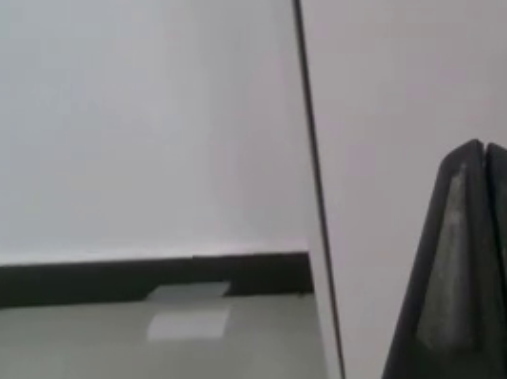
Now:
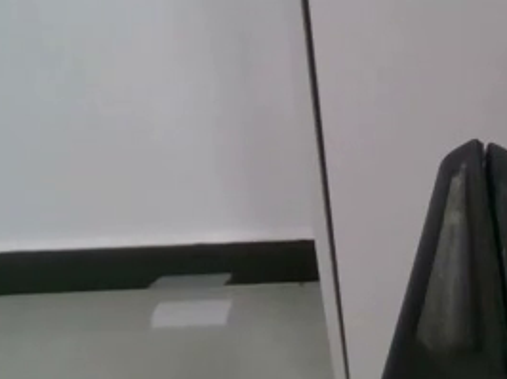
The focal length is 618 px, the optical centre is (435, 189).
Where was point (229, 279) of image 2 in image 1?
[227, 289]
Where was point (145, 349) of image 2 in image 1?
[141, 363]
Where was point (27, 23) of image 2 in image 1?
[19, 33]
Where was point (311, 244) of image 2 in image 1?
[306, 257]
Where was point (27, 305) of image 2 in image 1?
[22, 317]
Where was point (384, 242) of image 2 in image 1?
[382, 264]
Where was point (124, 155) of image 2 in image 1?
[120, 166]
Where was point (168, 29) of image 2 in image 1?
[163, 39]
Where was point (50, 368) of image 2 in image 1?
out of view
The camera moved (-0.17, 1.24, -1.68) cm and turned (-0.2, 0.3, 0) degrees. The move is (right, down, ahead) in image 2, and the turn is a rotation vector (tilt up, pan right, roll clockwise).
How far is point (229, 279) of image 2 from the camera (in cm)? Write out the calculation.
Same point in image 1: (227, 289)
Lens distortion: small
With the camera's turn undone = (227, 289) rotated by (0.2, -0.3, 0) degrees = (224, 287)
Parallax in y = 287 - 279 = 8 px, too small to triangulate
Depth ≈ 92.5 cm
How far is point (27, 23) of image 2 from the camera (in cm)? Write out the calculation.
Same point in image 1: (19, 33)
Lens distortion: too large to triangulate
Depth ≈ 64.9 cm
